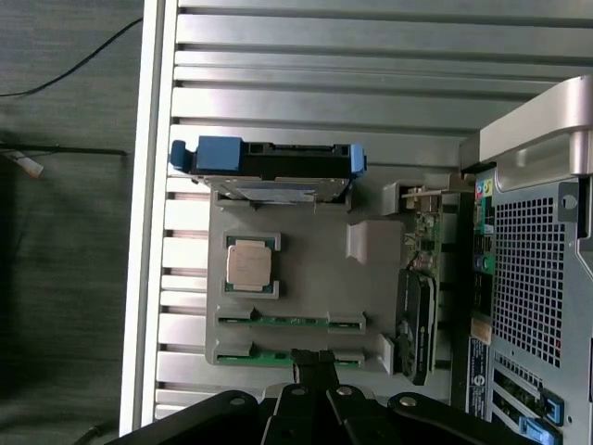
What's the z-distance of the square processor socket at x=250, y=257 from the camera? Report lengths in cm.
35.9

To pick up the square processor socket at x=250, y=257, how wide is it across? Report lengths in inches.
1.7

